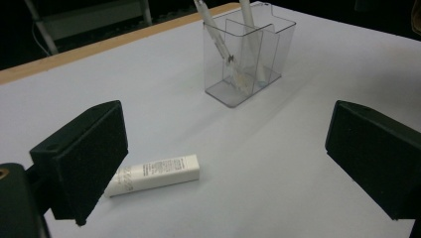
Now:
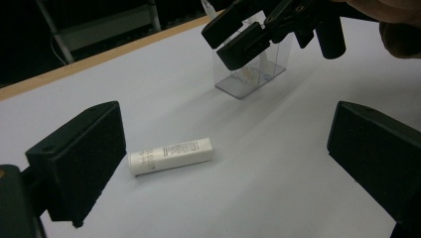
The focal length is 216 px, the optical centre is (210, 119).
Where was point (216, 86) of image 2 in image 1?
[207, 92]
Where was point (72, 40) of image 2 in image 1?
[57, 28]
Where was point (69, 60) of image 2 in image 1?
[52, 50]
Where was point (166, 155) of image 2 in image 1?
[146, 174]
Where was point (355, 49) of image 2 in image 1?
[353, 56]
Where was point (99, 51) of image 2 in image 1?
[86, 41]
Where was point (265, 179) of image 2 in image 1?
[257, 205]
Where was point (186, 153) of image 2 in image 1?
[169, 172]
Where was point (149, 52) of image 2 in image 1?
[135, 48]
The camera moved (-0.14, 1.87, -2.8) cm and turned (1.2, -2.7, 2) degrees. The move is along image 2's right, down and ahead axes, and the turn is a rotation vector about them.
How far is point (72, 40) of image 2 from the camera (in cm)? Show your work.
Match in image 1: (57, 28)
Lens distortion: small
Without the rotation = (57, 28) rotated by (-1.2, 2.7, -2) degrees = (70, 41)
Disparity in x = 70 − 72 = -2 px, too small to triangulate
Estimated depth ≈ 150.5 cm
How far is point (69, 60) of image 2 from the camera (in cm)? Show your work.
Match in image 1: (52, 50)
Lens distortion: small
Without the rotation = (52, 50) rotated by (-1.2, 2.7, -2) degrees = (66, 62)
Disparity in x = 66 − 69 = -3 px, too small to triangulate
Estimated depth ≈ 151.9 cm
